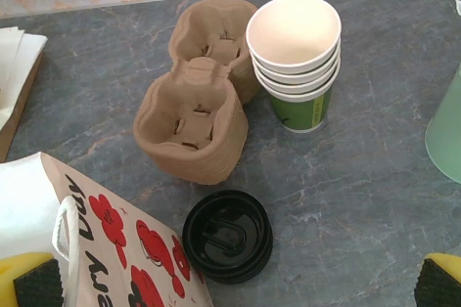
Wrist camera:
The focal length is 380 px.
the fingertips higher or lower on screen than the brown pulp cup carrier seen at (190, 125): lower
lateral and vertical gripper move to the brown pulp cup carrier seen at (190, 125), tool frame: left: 0.054 m, then down: 0.119 m
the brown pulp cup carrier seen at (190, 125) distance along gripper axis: 0.328 m
